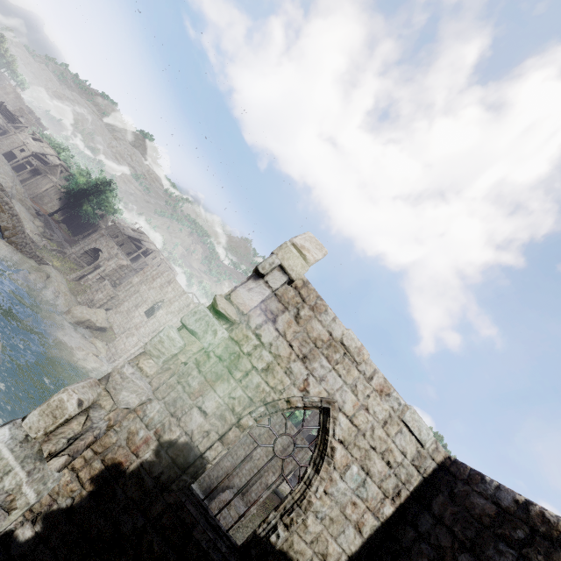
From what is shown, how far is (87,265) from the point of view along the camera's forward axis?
1689 inches

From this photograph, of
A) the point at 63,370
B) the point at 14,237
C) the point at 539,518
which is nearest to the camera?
the point at 539,518

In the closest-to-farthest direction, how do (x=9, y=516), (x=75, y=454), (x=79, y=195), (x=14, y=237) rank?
(x=9, y=516), (x=75, y=454), (x=14, y=237), (x=79, y=195)

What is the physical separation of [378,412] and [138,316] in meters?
35.9

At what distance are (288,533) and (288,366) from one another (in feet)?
9.56

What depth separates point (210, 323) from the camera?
3.70 m

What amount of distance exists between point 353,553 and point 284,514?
5.11 feet

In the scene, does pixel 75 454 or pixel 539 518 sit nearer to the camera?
pixel 75 454

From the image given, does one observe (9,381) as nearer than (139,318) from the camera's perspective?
Yes

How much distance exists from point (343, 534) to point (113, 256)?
43.9 m

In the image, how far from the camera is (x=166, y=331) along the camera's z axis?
3.29 metres

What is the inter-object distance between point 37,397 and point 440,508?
24.3 meters

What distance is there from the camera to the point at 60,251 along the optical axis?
39.5 meters

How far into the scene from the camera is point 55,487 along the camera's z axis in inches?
180

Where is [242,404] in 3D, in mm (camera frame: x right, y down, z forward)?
(-732, 2382, 5387)

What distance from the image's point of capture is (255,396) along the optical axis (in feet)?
17.9

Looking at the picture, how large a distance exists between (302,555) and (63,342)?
29.0m

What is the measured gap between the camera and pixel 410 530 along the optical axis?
5.30 metres

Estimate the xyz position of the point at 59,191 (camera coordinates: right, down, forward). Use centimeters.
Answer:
(-4436, -1783, 5622)

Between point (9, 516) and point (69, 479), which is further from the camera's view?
point (69, 479)

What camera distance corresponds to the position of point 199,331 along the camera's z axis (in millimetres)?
3654

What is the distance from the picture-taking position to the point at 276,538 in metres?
5.09

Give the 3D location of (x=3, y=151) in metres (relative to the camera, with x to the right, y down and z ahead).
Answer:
(-57.61, -26.85, 58.25)
